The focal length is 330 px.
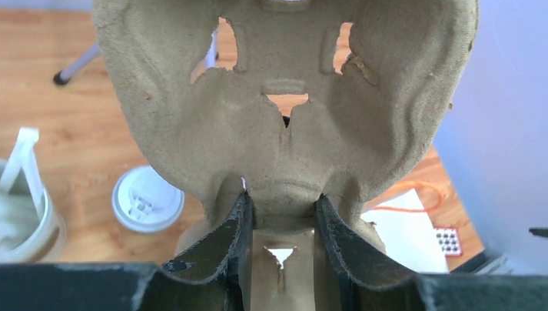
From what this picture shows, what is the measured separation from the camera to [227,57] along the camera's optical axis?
0.71 m

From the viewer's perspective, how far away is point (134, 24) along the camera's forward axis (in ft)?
0.30

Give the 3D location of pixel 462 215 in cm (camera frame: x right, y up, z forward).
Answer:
(48.1, -15.4, 82.0)

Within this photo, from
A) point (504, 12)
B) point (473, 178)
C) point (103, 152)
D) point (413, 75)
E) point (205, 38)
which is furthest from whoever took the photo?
point (473, 178)

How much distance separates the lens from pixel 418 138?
0.11 meters

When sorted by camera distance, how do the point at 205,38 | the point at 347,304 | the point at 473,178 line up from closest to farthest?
the point at 347,304 → the point at 205,38 → the point at 473,178

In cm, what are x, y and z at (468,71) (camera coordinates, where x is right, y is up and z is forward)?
(49.4, 21.4, 81.8)

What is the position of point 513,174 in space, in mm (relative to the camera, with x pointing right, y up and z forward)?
(579, -45, 770)

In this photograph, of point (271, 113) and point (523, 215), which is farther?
point (523, 215)

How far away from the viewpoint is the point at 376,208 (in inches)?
15.03

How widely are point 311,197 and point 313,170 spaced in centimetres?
1.1

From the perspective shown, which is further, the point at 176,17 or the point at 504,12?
the point at 504,12

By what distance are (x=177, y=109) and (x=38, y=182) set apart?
299 mm

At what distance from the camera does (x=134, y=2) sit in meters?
0.09

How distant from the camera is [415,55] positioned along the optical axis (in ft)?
0.32

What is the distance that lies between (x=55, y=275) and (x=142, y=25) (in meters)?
0.08

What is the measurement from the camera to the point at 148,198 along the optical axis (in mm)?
440

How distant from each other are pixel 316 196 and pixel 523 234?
89.1cm

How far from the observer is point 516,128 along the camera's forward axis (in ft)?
2.46

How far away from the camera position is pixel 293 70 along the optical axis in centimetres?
13.8

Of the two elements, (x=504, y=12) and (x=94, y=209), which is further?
(x=504, y=12)

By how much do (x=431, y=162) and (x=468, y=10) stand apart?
0.85 meters

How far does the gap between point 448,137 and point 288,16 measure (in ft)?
2.96
